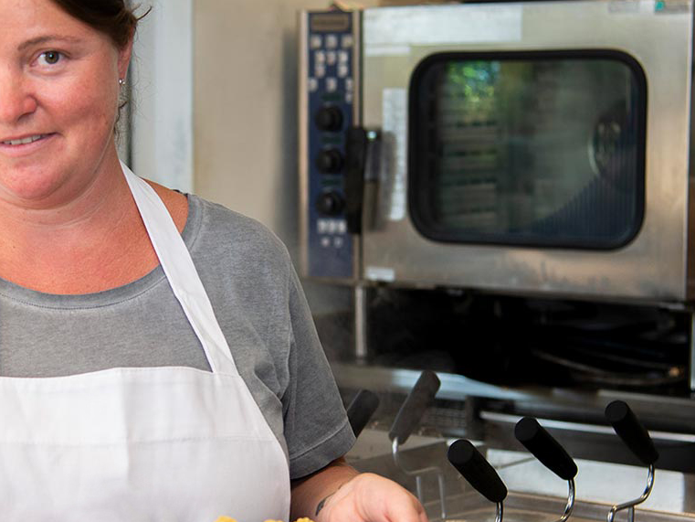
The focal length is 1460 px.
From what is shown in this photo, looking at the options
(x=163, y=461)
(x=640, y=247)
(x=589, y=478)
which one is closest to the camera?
(x=163, y=461)

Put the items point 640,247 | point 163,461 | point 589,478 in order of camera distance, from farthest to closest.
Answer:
1. point 640,247
2. point 589,478
3. point 163,461

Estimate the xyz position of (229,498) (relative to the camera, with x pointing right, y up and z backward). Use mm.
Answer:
(-110, -223, -1363)

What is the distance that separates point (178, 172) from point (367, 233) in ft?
1.46

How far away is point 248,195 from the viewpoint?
3.37 m

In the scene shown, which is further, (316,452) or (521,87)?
(521,87)

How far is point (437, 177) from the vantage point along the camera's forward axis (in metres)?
3.25

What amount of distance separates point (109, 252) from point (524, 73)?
186 centimetres

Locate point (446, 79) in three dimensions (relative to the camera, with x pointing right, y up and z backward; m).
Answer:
(0.21, 0.39, -3.22)

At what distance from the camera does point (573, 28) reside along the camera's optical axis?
3.03 m

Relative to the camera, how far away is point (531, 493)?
7.24 feet

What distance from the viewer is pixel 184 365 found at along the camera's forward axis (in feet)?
4.51

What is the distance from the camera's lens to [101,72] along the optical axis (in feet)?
4.36

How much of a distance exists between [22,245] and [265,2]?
209 centimetres

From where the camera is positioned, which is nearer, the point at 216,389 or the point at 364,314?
the point at 216,389

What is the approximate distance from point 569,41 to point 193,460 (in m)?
1.89

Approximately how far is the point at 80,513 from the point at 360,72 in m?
2.09

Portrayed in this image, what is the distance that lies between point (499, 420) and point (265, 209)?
756 mm

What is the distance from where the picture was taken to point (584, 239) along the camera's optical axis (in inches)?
121

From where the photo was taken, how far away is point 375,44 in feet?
10.7

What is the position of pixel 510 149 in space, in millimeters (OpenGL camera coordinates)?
(345, 237, -3158)

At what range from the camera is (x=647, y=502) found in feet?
6.90

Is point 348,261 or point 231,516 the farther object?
point 348,261
